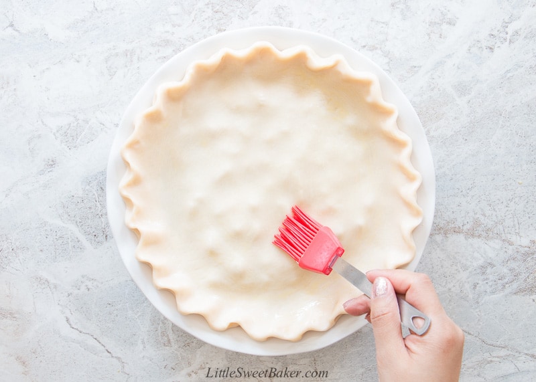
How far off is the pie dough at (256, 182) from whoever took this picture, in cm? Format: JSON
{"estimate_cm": 63}
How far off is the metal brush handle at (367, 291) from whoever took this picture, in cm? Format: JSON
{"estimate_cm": 58}
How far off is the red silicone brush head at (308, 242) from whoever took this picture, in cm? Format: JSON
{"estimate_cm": 61}
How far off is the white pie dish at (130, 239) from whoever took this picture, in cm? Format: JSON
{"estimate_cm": 62}
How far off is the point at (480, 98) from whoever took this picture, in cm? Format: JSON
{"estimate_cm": 70}
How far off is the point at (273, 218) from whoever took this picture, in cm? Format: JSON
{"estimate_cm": 62}
